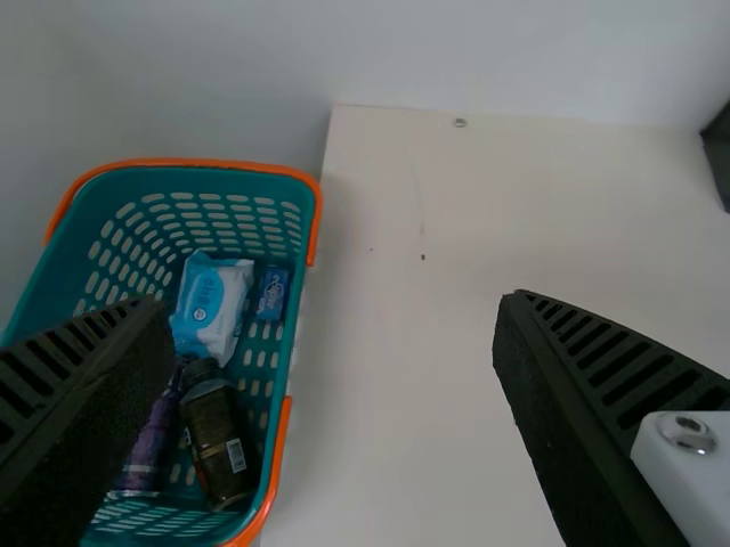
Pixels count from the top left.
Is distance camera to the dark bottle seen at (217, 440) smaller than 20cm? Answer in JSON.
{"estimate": false}
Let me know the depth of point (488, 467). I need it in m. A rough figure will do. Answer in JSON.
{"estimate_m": 0.40}
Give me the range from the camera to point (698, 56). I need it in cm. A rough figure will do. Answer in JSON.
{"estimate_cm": 49}
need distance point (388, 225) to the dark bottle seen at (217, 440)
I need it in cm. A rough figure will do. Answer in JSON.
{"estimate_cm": 30}
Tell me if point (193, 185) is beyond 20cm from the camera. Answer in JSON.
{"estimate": true}
